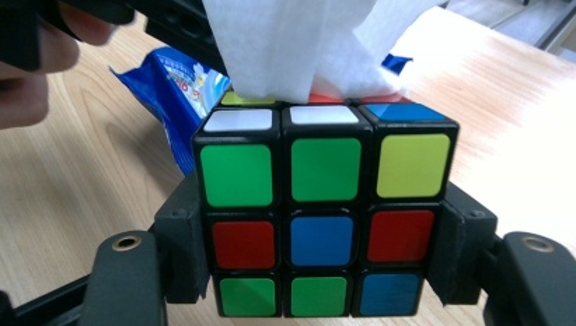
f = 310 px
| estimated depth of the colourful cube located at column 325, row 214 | 7.5 cm. |
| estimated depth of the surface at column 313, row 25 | 8.0 cm. |
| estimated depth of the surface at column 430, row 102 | 28.3 cm. |
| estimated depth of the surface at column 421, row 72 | 31.8 cm. |
